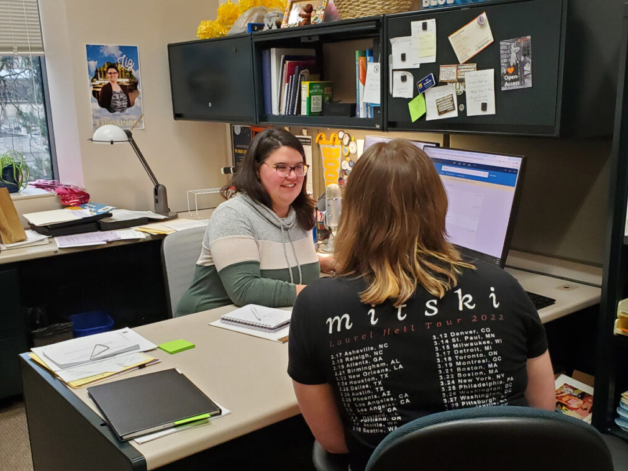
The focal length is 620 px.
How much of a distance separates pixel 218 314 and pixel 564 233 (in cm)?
126

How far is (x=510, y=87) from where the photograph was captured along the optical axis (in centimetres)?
190

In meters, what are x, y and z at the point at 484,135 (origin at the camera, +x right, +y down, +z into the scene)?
(0.60, -0.35, 2.19)

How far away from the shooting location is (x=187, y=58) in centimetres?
338

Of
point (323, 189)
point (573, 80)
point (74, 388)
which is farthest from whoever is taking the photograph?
point (323, 189)

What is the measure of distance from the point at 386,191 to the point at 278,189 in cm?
103

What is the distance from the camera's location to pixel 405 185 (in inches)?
47.2

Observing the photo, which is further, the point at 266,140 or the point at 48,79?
the point at 48,79

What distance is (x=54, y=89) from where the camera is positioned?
11.5 feet

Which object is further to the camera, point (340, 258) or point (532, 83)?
point (532, 83)

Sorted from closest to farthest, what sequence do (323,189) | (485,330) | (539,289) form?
1. (485,330)
2. (539,289)
3. (323,189)

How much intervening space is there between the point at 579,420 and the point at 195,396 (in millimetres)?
827

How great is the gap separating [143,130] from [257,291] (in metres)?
1.97

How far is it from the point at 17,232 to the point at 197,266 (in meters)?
1.21

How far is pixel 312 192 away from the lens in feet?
10.3

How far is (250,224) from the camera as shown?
2119mm

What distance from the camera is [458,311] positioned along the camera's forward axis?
3.79 ft

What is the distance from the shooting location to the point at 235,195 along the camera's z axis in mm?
2238

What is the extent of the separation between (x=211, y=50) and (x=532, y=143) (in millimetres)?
1668

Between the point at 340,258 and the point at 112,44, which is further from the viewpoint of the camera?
the point at 112,44

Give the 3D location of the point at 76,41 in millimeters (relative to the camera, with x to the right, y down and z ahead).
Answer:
(-1272, -1037, 3344)

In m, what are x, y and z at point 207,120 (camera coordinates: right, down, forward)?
(-0.57, -0.61, 3.35)

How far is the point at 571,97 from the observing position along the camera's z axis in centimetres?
179
